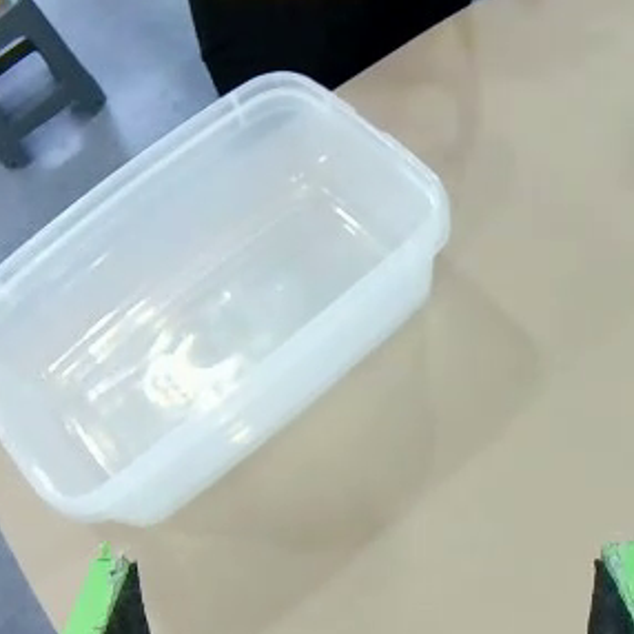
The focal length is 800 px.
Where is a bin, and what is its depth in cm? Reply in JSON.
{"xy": [207, 291], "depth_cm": 63.8}
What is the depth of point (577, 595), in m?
0.504
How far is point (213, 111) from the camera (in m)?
0.588
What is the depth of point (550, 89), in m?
0.700
